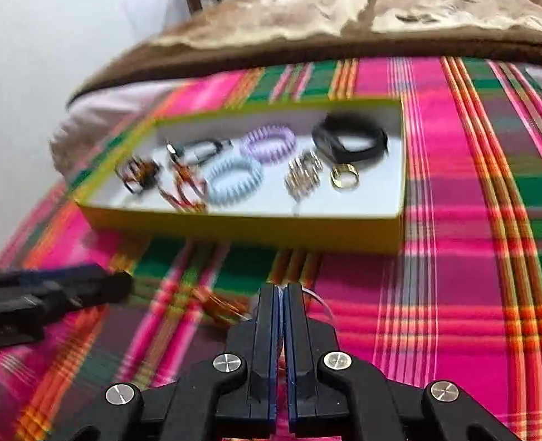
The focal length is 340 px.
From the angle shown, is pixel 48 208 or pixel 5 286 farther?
pixel 48 208

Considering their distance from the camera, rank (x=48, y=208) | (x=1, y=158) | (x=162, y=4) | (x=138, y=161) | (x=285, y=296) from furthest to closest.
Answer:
(x=162, y=4) → (x=1, y=158) → (x=48, y=208) → (x=138, y=161) → (x=285, y=296)

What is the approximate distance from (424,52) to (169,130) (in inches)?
16.80

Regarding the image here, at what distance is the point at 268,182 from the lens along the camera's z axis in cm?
28.2

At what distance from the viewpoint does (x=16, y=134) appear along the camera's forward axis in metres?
1.18

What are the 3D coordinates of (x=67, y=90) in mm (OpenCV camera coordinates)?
(-1028, -642, 1418)

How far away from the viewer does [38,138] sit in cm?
130.1

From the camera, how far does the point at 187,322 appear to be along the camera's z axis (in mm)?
205

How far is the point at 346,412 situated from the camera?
0.219 ft

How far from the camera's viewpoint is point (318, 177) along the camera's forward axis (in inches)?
10.59

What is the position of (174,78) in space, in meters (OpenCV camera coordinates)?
(-0.218, -0.314, 0.698)

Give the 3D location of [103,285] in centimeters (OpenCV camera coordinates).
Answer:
(-8.9, 3.5, 16.5)

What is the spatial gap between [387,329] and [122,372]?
15.9cm

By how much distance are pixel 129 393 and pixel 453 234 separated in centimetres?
20.2

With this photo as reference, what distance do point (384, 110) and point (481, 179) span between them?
107 millimetres

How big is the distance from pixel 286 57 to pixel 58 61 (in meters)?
1.40

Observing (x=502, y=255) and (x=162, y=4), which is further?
(x=162, y=4)

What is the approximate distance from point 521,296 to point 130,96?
78.7 centimetres

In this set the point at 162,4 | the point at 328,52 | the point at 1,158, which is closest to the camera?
the point at 328,52

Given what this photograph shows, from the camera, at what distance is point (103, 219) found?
28.3 centimetres

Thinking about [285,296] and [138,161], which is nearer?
[285,296]

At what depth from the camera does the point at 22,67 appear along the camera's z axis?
1141 mm

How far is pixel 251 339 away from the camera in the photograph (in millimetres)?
94
